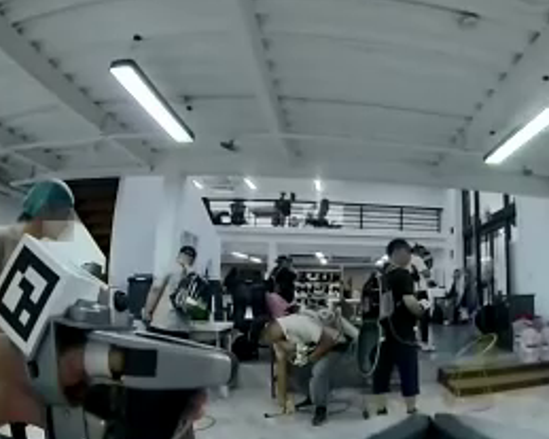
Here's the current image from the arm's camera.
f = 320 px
**Question:** Need to know the nearer one: the surface at (266, 308) or the surface at (217, 104).
**Answer:** The surface at (217, 104).

**Question:** Give me the range from the camera to the surface at (477, 365).
**Answer:** 3.06 meters.

**Question:** Please tell me the depth of the surface at (263, 119) as seen from the camera.
**Answer:** 3.56 meters.

